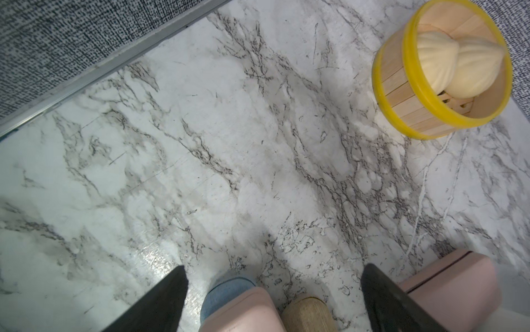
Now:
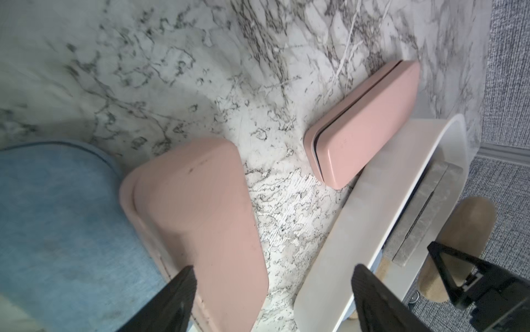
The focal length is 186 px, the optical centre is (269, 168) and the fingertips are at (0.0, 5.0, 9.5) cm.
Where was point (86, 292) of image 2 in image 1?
out of view
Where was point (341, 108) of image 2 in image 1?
[416, 282]
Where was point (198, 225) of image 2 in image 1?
out of view
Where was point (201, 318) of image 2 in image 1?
out of view
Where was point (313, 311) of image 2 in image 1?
out of view
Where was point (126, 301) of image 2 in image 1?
out of view
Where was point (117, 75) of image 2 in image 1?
[280, 246]
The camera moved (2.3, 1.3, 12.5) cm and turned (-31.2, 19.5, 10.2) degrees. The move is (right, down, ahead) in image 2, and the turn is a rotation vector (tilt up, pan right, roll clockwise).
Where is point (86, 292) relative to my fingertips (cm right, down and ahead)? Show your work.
Match in image 1: out of view, so can't triangulate
Depth by eye ~ 9.8 cm
Right of the camera ~ -9.7 cm
Down from the camera ~ 6.1 cm
From the fingertips = (right, down, depth) - fingertips = (-9.7, 6.1, 9.8) - (0.0, 5.0, 9.5) = (-9.7, 1.1, 0.3) cm
Would the fingertips close on that exact spot? no
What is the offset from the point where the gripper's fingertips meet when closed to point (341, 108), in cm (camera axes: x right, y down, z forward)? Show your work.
Match in image 1: (416, 282)
Lens distortion: small, but non-square pixels can throw off triangulation
Depth by eye ~ 19.0 cm
Right of the camera ~ 7.3 cm
Down from the camera ~ -5.8 cm
From the fingertips = (right, down, depth) - fingertips = (7.3, -5.8, 19.0) - (0.0, 5.0, 9.5) = (7.3, -10.8, 9.5) cm
Would the fingertips close on that exact spot? no
